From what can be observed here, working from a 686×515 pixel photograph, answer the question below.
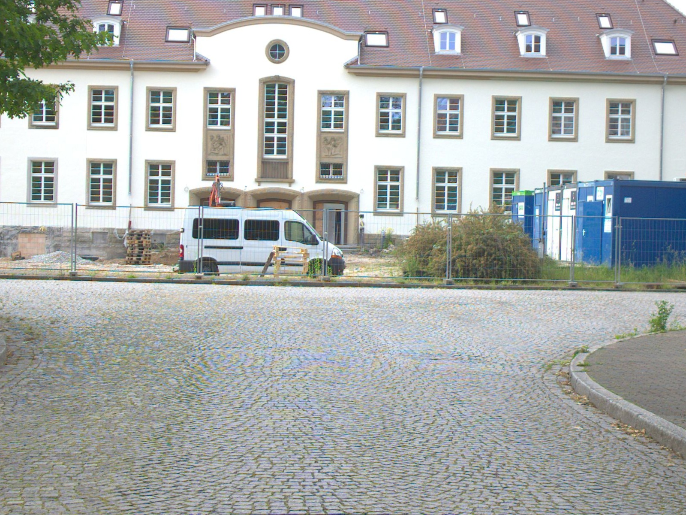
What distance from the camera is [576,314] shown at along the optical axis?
91.4ft

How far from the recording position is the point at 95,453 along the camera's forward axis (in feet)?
32.5

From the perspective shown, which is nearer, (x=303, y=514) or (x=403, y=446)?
(x=303, y=514)

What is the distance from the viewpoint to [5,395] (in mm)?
13376

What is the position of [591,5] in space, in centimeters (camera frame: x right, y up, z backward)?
(1347, 1355, -7973)

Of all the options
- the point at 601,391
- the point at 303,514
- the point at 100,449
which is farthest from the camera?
the point at 601,391

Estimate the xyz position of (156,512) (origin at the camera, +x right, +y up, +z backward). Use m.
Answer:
(-0.99, -1.34, -7.75)

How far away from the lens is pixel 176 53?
74.5 meters

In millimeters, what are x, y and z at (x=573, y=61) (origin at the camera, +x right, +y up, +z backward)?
(11839, 9997, -75644)

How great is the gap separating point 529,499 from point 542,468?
1199mm

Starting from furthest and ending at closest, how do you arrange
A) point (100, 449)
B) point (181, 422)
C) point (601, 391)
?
point (601, 391), point (181, 422), point (100, 449)

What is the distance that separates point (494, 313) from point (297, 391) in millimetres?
13886

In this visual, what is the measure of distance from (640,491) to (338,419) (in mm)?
3040

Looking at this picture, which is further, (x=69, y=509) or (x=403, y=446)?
(x=403, y=446)

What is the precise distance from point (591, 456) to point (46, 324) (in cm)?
1326

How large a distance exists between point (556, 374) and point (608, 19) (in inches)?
2552

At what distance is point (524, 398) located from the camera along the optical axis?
1396 cm

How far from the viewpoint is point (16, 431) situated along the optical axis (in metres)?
11.2

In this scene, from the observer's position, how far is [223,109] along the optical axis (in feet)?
246

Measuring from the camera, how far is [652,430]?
1221 centimetres

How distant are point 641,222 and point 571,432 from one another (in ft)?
111

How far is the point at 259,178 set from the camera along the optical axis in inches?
2955
